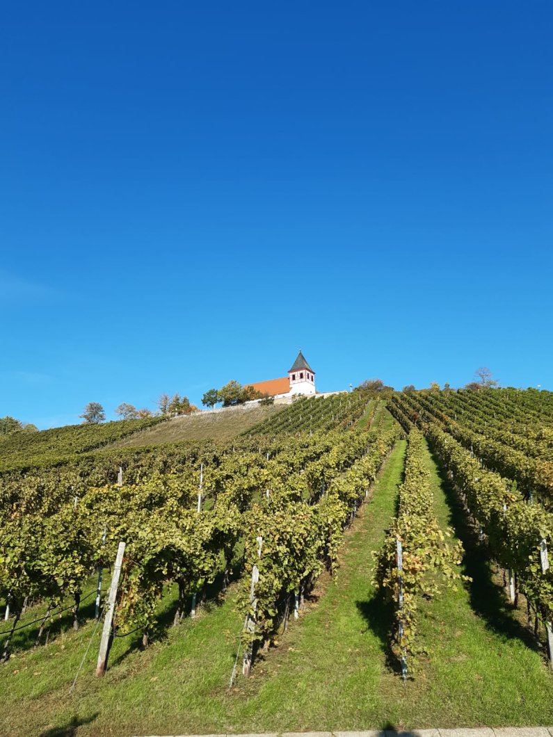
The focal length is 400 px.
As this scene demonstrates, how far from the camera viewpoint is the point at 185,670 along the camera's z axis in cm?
980

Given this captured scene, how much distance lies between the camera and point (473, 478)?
64.0ft

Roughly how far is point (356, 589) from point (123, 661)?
24.5ft

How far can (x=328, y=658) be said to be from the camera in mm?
10031

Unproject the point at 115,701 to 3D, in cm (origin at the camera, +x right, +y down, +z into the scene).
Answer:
(-356, 739, 878)

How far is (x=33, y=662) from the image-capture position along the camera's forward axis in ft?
34.7

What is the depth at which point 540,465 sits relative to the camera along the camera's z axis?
21656mm

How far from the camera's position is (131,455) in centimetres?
4497

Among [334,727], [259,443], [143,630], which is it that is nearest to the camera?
[334,727]

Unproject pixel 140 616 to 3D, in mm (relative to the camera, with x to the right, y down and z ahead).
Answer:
(-3609, 6598, 10539)

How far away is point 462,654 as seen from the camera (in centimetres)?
986

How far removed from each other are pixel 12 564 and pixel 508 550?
13912 mm

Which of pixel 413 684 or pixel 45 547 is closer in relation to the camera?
pixel 413 684

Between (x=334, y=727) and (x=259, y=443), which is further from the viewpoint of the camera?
(x=259, y=443)

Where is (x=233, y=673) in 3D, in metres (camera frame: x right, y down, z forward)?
(-1.00, 7.08, 9.19)

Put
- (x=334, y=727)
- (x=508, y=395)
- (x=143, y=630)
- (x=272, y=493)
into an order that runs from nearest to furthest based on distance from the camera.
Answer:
(x=334, y=727)
(x=143, y=630)
(x=272, y=493)
(x=508, y=395)

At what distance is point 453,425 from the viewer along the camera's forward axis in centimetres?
5228

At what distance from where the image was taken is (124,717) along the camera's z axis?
8.31 metres

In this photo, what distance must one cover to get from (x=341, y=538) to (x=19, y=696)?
383 inches

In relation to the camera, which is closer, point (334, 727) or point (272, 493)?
point (334, 727)

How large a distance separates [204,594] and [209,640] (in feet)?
7.80

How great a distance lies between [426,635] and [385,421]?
2454 inches

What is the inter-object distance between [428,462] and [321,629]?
2860 cm
